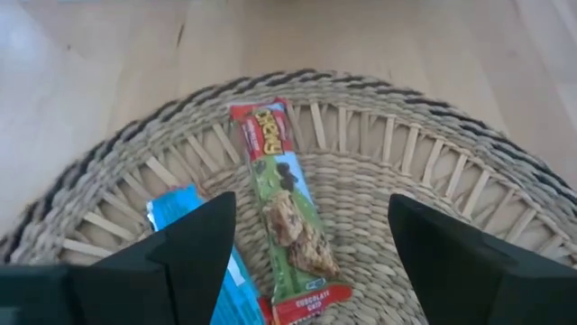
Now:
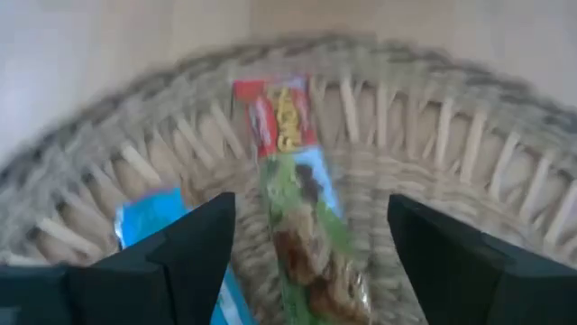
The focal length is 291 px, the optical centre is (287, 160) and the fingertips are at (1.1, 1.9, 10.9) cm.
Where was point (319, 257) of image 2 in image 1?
[295, 227]
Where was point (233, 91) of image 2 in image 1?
[229, 113]
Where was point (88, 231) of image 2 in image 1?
[123, 221]
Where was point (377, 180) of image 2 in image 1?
[339, 175]
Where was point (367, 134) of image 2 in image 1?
[332, 142]
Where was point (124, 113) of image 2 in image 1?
[147, 132]
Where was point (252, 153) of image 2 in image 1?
[246, 157]
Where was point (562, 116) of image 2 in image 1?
[473, 124]
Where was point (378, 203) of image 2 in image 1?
[341, 192]
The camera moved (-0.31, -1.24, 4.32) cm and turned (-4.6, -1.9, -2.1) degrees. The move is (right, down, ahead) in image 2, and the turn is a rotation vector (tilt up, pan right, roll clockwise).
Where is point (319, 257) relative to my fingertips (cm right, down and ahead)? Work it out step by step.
In image 1: (295, 227)
Lens distortion: small
With the camera's turn undone = (295, 227) rotated by (4.6, 1.9, 2.1) degrees = (302, 203)
Shift in y = 203 - 257 = -54 px
Pixels from centre = 203 - 160 = 43 px
Depth = (focal length * move down - pixels from centre * move ahead) / shift = (291 * (-1.24) - 43 * 4.32) / (-54) = (-360.84 - 185.76) / (-54) = -546.6 / (-54) = 10.1 cm
Right of the camera = (x - centre x) * depth / focal length = (319 - 287) * 10.1 / 291 = 1.1 cm
Down from the camera = (y - centre y) * depth / focal length = (257 - 160) * 10.1 / 291 = 3.4 cm
Offset = (right, down, depth) - fingertips = (1.1, 3.4, 10.1) - (1.1, 1.9, 10.9) = (0.0, 1.5, -0.8) cm
If I closed now, would that point be between the fingertips? maybe
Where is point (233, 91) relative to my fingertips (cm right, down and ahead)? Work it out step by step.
In image 1: (229, 113)
Lens distortion: small
With the camera's turn undone = (229, 113) rotated by (4.6, 1.9, 2.1) degrees = (240, 87)
Shift in x = 240 - 233 = 7 px, too small to triangulate
Depth ~ 14.1 cm
Right of the camera = (x - centre x) * depth / focal length = (233 - 287) * 14.1 / 291 = -2.6 cm
Down from the camera = (y - centre y) * depth / focal length = (91 - 160) * 14.1 / 291 = -3.3 cm
Offset = (right, down, depth) - fingertips = (-2.6, -3.3, 14.1) - (1.1, 1.9, 10.9) = (-3.7, -5.2, 3.2) cm
If I closed now, would that point be between the fingertips? no
